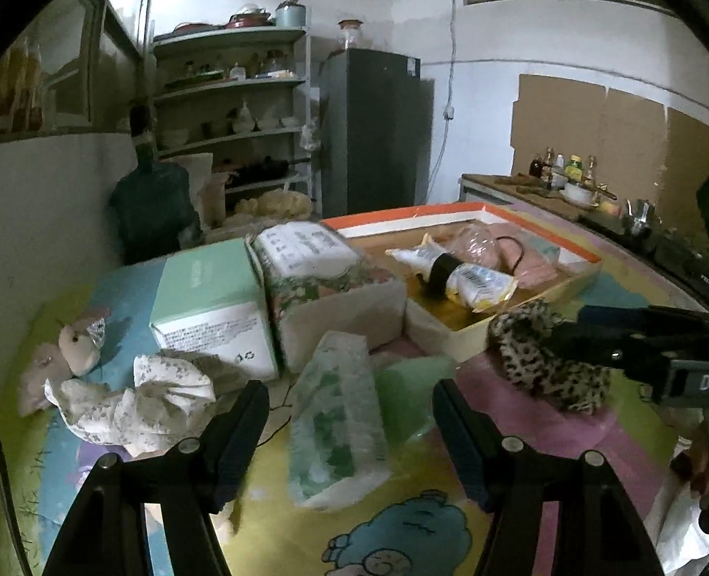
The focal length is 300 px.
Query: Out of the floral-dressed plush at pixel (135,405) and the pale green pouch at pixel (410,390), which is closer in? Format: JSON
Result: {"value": "floral-dressed plush"}
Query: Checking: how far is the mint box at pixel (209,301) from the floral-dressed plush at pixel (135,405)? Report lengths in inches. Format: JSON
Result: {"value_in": 2.7}
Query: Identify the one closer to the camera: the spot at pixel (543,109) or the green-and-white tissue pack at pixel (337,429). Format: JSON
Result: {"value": "green-and-white tissue pack at pixel (337,429)"}
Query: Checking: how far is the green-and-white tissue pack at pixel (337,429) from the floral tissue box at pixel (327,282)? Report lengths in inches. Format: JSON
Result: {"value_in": 3.7}
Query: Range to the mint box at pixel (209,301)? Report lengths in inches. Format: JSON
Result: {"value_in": 5.8}
